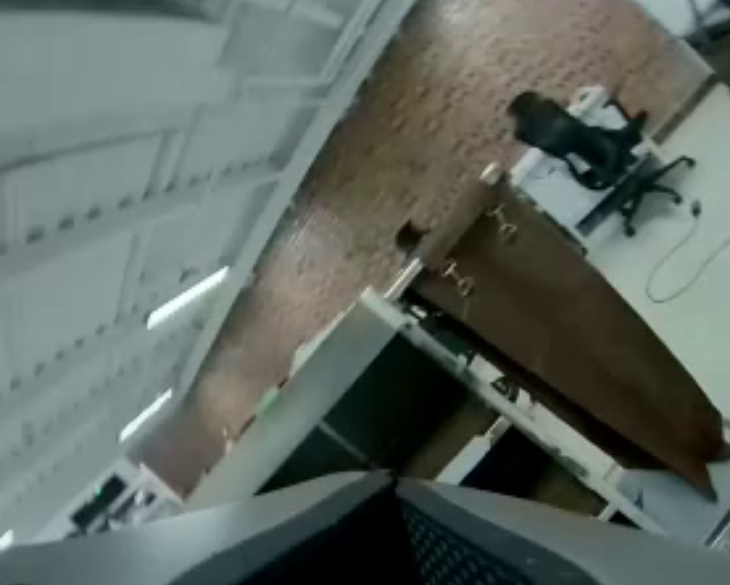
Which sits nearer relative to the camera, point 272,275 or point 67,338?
point 67,338

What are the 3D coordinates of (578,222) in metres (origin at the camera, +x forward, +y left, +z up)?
(2.937, -1.736, 0.570)

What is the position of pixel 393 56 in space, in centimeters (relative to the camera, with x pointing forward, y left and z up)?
(340.0, -24.3, 222.6)

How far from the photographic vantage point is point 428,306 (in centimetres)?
65.0

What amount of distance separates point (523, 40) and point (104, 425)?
7.201 m

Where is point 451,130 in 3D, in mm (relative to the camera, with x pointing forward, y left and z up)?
(3488, -798, 1522)

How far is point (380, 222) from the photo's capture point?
415.9 centimetres

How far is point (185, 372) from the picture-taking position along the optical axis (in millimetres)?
6318

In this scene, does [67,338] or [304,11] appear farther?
[67,338]

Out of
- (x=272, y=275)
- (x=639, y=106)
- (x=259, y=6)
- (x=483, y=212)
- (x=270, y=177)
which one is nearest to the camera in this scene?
(x=483, y=212)

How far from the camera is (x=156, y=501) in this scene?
513.0 centimetres

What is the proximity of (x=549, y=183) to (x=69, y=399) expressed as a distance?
214.48 inches

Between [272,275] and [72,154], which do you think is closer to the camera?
[72,154]

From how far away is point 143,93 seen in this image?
1.752m

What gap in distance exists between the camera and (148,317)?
3550 millimetres

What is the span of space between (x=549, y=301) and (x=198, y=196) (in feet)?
10.887

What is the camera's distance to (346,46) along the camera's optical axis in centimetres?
315.8

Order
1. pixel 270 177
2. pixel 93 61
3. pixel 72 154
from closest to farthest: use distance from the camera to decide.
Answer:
pixel 93 61, pixel 72 154, pixel 270 177

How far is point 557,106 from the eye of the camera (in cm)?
207.3

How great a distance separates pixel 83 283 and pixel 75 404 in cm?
223.5

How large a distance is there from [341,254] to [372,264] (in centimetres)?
39.5

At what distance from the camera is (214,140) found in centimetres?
317.8

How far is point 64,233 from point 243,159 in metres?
1.931
